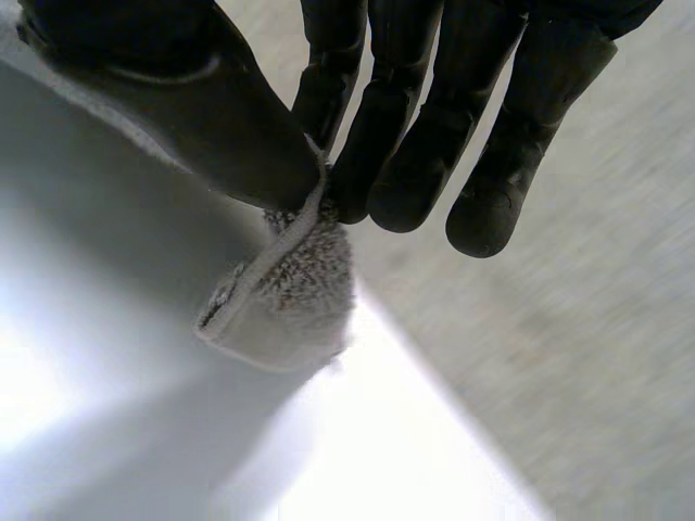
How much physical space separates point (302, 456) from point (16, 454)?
0.551ft

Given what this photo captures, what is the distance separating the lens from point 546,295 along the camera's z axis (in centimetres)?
54.1

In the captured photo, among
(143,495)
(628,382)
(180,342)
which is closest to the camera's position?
(143,495)

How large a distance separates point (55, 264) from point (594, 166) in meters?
0.558

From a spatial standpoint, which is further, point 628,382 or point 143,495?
point 628,382

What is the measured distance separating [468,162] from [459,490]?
395mm

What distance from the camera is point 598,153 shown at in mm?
514

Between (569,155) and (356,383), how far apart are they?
38.2 centimetres

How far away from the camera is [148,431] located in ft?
0.739

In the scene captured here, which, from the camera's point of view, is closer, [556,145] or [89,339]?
[89,339]

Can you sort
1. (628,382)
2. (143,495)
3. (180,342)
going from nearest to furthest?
(143,495), (180,342), (628,382)

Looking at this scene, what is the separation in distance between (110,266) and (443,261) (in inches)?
16.72

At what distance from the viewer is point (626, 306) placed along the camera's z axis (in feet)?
1.660

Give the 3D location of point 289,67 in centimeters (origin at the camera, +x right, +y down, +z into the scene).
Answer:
(-8.7, -30.4, 68.5)

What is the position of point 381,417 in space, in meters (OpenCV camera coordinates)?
(0.037, 0.154, 0.410)

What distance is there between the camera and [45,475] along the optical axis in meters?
0.179

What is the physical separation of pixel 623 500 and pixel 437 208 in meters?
0.425

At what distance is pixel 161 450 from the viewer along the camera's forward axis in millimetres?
223

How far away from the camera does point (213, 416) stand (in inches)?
10.38

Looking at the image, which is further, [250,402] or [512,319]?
[512,319]

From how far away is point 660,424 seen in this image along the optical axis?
494 mm

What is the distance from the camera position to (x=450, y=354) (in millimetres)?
593

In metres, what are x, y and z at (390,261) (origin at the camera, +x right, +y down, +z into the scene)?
(0.068, 0.006, 0.626)
